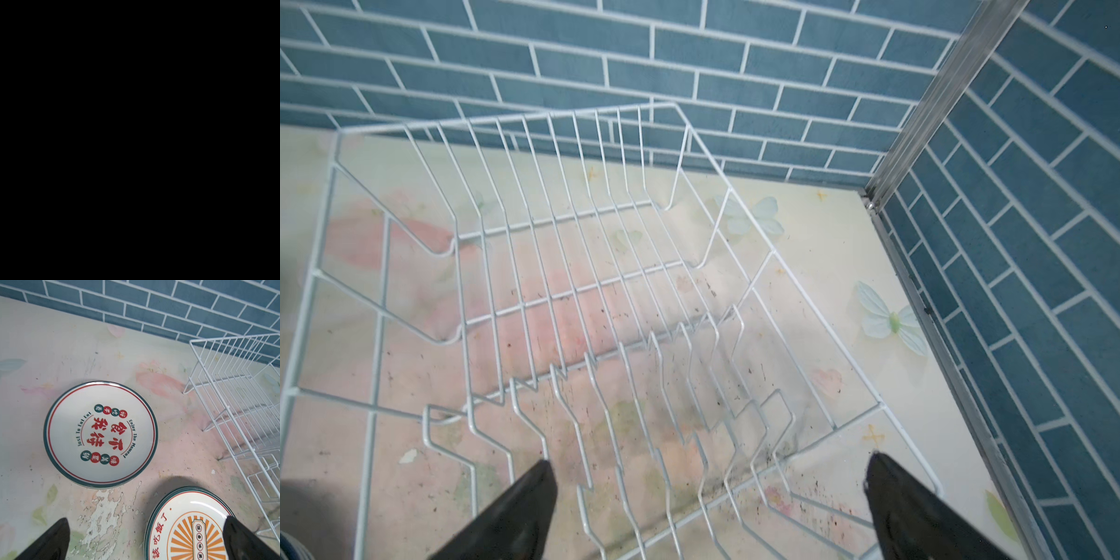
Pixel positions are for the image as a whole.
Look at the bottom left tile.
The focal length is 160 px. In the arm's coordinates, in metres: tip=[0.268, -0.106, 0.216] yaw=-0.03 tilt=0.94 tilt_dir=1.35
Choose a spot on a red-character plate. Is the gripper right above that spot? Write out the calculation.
Red-character plate: pixel (100, 435)
Spot straight below the gripper: (112, 518)
Gap right in the picture ≈ -0.037 m
Gap up in the picture ≈ 0.132 m
Picture right, in the arm's axes = (cos(yaw), sin(yaw)) = (cos(-0.03), sin(-0.03)) = (1.000, -0.030)
Picture up, in the arm's axes = (-sin(yaw), cos(yaw)) = (0.030, 1.000)
Move = gap right × picture right + gap up × picture up = -0.037 × (1.000, -0.030) + 0.132 × (0.030, 1.000) = (-0.033, 0.133) m
Goal = tip + move = (0.268, -0.106) + (-0.033, 0.133) = (0.235, 0.027) m
Length of the move = √((-0.033)² + 0.133²) = 0.137 m
Lined up (within 0.02 m)? 0.137 ≥ 0.02, so no
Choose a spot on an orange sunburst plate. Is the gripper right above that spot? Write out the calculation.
Orange sunburst plate: pixel (189, 527)
Spot straight below the gripper: (112, 518)
Gap right in the picture ≈ 0.144 m
Gap up in the picture ≈ -0.016 m
Picture right, in the arm's axes = (cos(yaw), sin(yaw)) = (cos(-0.03), sin(-0.03)) = (1.000, -0.030)
Picture up, in the arm's axes = (-sin(yaw), cos(yaw)) = (0.030, 1.000)
Move = gap right × picture right + gap up × picture up = 0.144 × (1.000, -0.030) + (-0.016) × (0.030, 1.000) = (0.144, -0.020) m
Goal = tip + move = (0.268, -0.106) + (0.144, -0.020) = (0.412, -0.126) m
Length of the move = √(0.144² + (-0.020)²) = 0.145 m
Lined up (within 0.02 m)? 0.145 ≥ 0.02, so no
